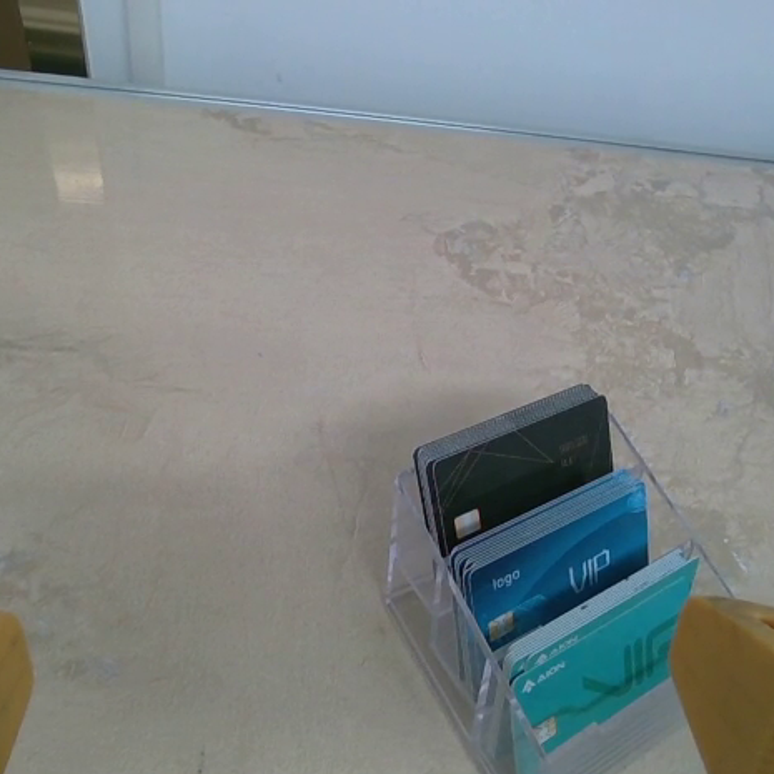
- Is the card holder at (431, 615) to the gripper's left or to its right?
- right
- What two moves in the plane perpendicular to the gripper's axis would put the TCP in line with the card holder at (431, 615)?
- right by 3.2 centimetres; down by 10.1 centimetres
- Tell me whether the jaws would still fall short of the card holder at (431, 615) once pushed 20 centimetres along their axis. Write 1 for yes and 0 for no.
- 0
